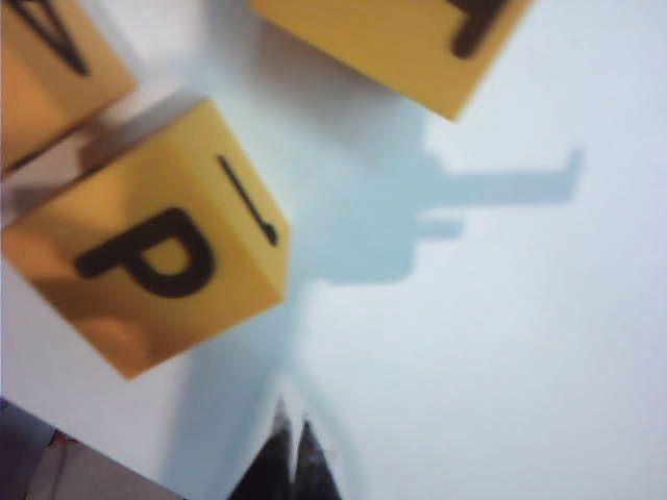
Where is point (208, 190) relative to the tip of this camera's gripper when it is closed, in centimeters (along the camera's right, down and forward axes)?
(-2.2, -5.1, 1.6)

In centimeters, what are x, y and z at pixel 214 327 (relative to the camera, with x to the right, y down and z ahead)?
(-3.3, 2.1, 12.6)

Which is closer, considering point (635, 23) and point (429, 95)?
point (429, 95)

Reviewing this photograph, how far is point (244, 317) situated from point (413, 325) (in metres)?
0.088

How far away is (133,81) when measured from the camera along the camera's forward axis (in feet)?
0.464

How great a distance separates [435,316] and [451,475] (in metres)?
0.096

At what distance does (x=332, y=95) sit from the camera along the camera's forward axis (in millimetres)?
151

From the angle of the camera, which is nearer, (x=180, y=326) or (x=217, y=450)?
(x=180, y=326)

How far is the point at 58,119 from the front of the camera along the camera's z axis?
10.2 centimetres

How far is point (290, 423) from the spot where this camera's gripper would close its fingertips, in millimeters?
122

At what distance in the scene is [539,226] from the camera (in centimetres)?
17.7

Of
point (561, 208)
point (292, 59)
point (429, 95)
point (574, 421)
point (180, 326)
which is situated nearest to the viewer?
point (429, 95)

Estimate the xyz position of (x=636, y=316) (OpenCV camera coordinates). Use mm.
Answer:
(125, 28, 200)

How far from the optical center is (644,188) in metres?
0.174

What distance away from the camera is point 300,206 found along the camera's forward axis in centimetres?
16.7

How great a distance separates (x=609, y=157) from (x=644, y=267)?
52 millimetres

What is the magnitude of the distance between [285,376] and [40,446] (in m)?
0.392

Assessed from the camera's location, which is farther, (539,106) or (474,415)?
(474,415)

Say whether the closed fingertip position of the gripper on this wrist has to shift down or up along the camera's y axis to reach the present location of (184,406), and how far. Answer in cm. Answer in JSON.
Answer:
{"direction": "down", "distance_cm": 3.0}

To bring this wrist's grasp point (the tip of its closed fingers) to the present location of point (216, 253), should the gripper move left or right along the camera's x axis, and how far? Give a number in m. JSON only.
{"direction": "left", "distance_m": 0.022}

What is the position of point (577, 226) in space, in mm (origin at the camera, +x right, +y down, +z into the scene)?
(89, -8, 179)

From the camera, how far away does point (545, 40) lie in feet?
0.488

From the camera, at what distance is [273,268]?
130 millimetres

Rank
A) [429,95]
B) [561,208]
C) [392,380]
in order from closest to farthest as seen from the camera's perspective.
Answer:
[429,95] → [561,208] → [392,380]

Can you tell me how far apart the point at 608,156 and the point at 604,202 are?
0.058 feet

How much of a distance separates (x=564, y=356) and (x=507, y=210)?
7.8cm

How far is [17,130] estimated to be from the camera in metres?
0.101
